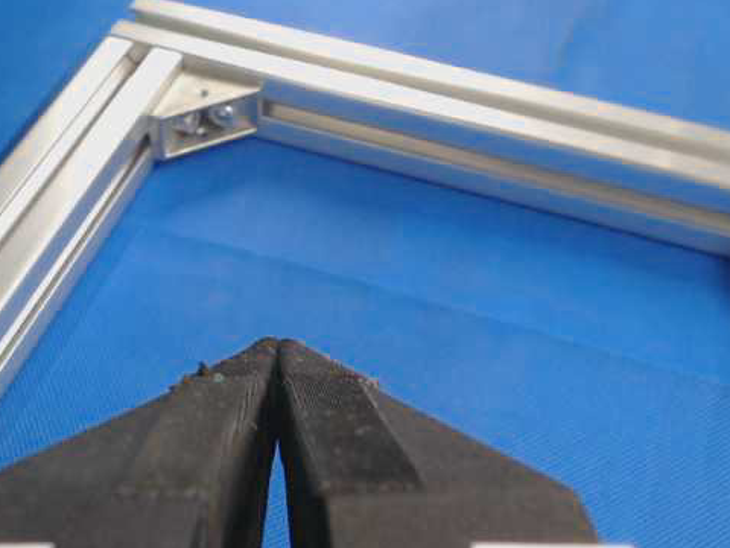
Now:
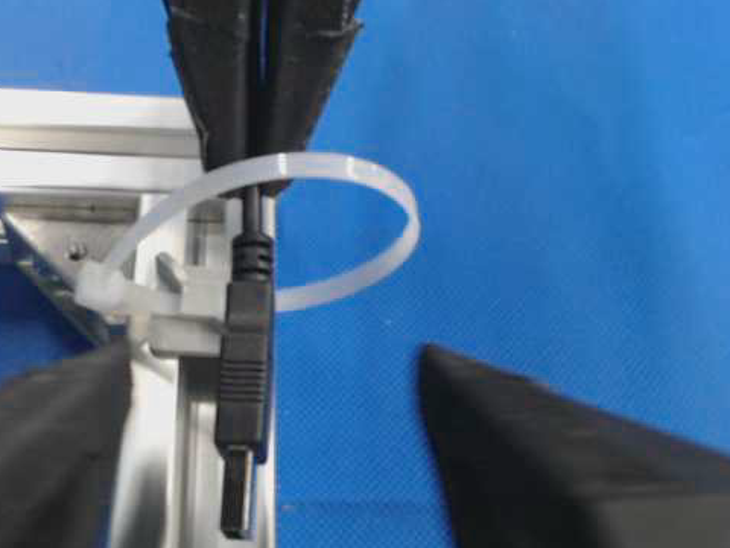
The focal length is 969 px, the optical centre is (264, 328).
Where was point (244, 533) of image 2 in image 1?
out of view
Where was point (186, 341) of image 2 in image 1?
out of view
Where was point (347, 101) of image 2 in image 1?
out of view
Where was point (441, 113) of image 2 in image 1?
out of view
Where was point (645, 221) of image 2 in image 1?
out of view
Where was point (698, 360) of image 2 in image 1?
out of view
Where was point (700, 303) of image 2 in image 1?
out of view
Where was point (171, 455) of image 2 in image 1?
out of view
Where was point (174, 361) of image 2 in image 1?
out of view
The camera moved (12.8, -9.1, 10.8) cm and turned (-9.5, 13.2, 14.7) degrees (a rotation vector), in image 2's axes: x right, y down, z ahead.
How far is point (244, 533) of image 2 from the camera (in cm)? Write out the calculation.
In image 1: out of view, so can't triangulate
Depth by eye ≈ 14.5 cm
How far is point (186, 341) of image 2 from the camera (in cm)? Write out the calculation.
In image 1: out of view, so can't triangulate
Depth by eye ≈ 18.4 cm
